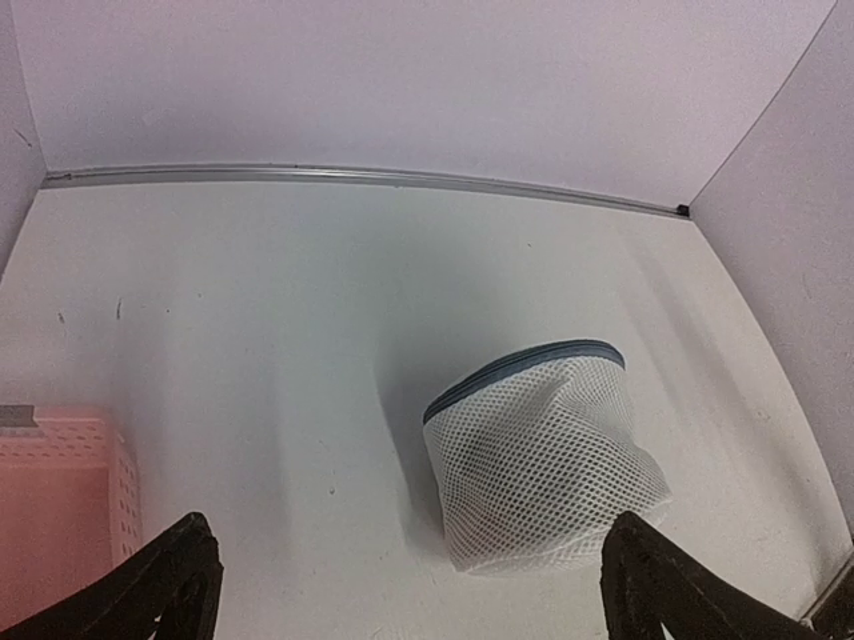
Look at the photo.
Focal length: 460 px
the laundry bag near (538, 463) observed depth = 252 mm.
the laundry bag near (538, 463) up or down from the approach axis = Down.
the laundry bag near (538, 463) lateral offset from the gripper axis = Right by 73 mm.
